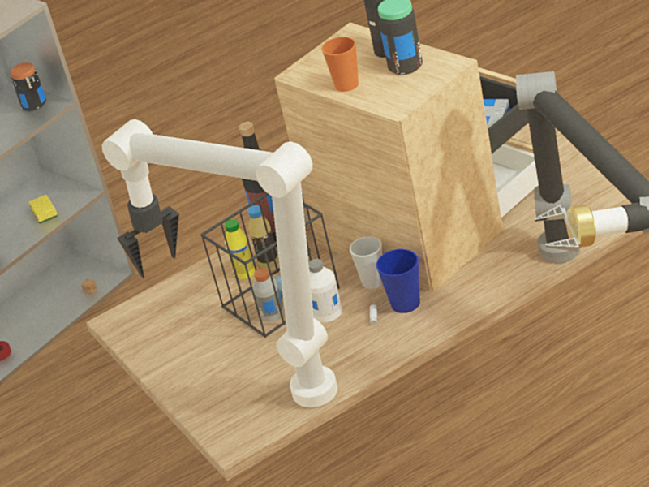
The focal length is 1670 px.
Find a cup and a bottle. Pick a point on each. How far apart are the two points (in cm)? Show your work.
Cup: pixel (367, 260), depth ≈ 346.8 cm
Bottle: pixel (267, 295), depth ≈ 346.1 cm
Gap in the image plane ≈ 21.9 cm
Depth gap = 346.8 − 346.1 = 0.7 cm
Straight-line distance = √(gap in the image plane² + depth gap²) = √(21.9² + 0.7²) = 21.9 cm
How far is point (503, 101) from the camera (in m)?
3.607
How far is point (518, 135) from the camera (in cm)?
386.6
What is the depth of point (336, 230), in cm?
359.6
